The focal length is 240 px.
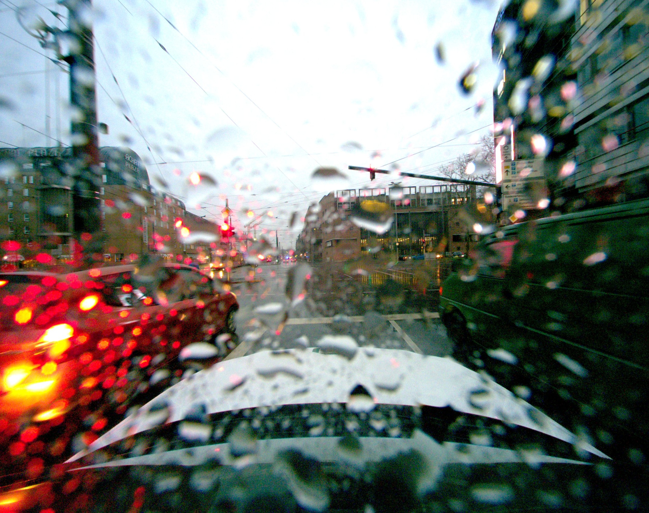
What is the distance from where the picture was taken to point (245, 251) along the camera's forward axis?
42.4 ft

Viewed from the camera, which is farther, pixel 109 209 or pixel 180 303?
pixel 109 209

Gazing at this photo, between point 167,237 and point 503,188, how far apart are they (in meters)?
83.7

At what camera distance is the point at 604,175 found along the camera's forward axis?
1095 centimetres

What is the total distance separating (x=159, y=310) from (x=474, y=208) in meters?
16.9

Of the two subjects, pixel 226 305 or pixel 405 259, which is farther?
pixel 405 259

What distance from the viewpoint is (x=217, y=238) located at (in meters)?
12.5

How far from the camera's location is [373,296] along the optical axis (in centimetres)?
886

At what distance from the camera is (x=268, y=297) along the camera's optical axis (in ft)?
28.8

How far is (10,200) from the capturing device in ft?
177

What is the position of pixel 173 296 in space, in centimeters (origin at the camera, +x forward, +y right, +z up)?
(338, -216, -57)

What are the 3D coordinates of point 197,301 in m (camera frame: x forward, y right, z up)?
(3.65, -1.97, -0.69)

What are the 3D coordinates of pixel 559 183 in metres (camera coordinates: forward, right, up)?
(13.06, 12.43, 3.77)

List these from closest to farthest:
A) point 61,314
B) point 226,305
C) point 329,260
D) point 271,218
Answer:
point 61,314 < point 226,305 < point 271,218 < point 329,260

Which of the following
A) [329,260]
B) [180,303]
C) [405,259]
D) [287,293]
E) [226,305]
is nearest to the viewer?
[180,303]

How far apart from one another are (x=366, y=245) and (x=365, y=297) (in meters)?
60.3

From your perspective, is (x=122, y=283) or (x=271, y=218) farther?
(x=271, y=218)

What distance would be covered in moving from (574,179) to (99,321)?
18.8 meters

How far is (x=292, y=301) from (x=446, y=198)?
12.6m

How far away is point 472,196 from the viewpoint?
15.1m

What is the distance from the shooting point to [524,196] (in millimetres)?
13864

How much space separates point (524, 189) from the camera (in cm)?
1386

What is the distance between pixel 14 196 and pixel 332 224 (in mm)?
72381
